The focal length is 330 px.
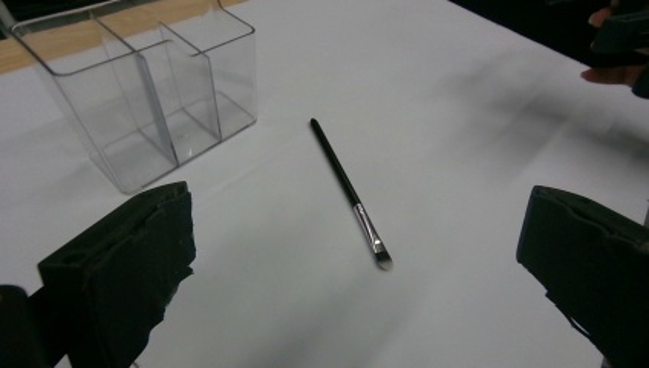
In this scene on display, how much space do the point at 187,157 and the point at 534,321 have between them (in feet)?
0.913

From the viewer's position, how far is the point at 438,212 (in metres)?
0.269

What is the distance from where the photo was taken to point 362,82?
36.6 cm

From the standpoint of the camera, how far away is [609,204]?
300mm

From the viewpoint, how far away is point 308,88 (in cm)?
34.7

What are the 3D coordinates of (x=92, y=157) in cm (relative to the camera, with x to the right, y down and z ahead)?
(-16.8, -2.0, 23.9)

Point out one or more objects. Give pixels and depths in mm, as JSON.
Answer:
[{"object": "brush", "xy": [348, 189], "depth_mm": 267}, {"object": "organiser", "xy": [138, 92], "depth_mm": 199}]

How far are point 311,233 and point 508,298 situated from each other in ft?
0.478

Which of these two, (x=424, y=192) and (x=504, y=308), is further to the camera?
(x=424, y=192)

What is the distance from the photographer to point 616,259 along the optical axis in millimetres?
61

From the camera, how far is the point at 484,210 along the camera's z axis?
27.7 cm

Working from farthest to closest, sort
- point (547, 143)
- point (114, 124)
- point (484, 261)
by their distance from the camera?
point (547, 143) → point (484, 261) → point (114, 124)

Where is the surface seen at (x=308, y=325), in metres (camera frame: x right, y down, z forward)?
(-0.010, 0.087, 0.203)

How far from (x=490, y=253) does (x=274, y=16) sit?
1.238ft

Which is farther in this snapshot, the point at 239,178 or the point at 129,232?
the point at 239,178

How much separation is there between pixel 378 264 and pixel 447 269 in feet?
0.168

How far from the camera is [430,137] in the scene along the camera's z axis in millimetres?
325

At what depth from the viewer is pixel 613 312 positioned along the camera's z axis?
0.206ft
